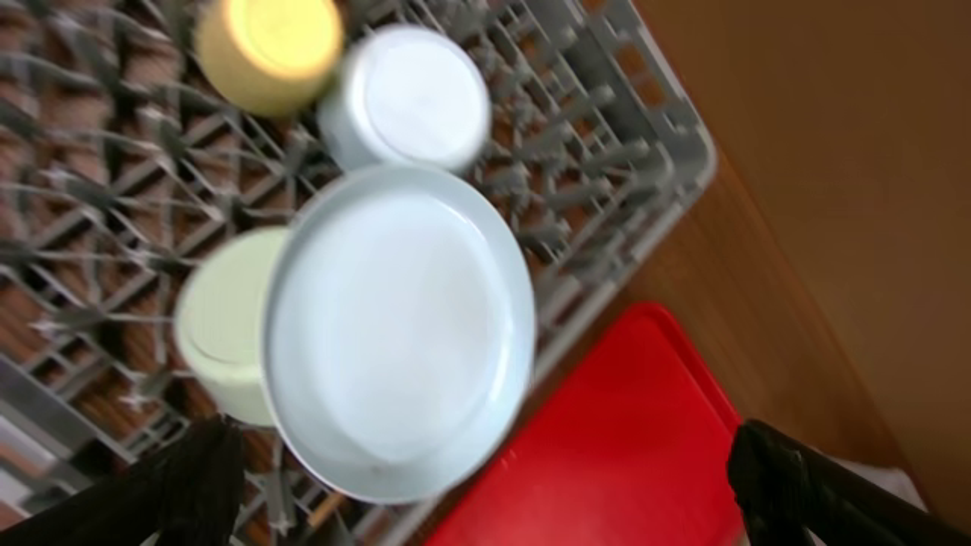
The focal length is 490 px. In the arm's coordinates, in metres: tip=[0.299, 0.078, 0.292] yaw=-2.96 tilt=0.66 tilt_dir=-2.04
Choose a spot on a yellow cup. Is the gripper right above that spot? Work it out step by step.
Yellow cup: at (267, 40)
Going straight down, the gripper lands at: (313, 335)
Error right in the image: about -0.040 m
Error up in the image: about 0.159 m
Image right, in the arm's axes = (cos(yaw), sin(yaw)) = (cos(-2.96), sin(-2.96)) = (-0.984, -0.181)
Image up, in the arm's axes = (-sin(yaw), cos(yaw)) = (0.181, -0.984)
Move = error right * image right + error up * image up = -0.040 * (-0.984, -0.181) + 0.159 * (0.181, -0.984) = (0.068, -0.149) m
New position = tip + move = (0.299, 0.078) + (0.068, -0.149) = (0.367, -0.071) m
Length of the move = sqrt(0.068^2 + (-0.149)^2) = 0.164 m
Lined up (within 0.02 m)? 0.164 >= 0.02, so no
